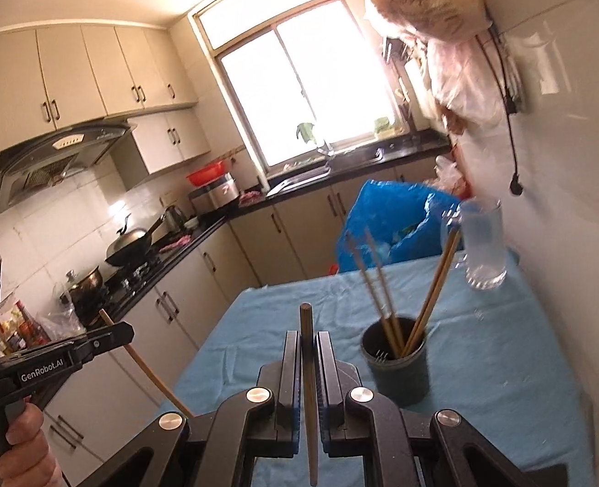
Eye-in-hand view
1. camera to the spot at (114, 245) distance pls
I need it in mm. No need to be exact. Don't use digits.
One thousand three hundred millimetres
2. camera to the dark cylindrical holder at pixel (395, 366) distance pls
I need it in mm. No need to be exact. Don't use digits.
Two hundred seventy-two millimetres
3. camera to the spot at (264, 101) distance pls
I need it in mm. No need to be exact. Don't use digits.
Two thousand sixty millimetres
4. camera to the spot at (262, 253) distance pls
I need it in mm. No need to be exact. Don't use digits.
One thousand eight hundred ninety-six millimetres
